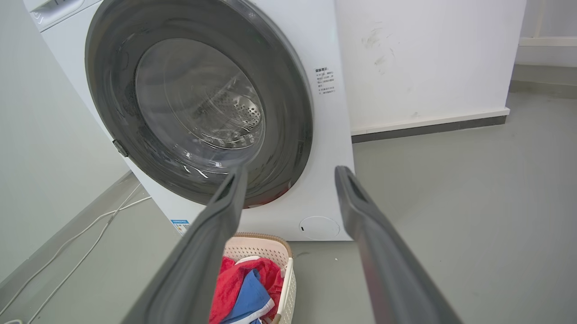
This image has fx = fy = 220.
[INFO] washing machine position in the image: (333, 148)
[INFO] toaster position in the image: not in view
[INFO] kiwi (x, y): no kiwi in view
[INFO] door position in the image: (288, 113)
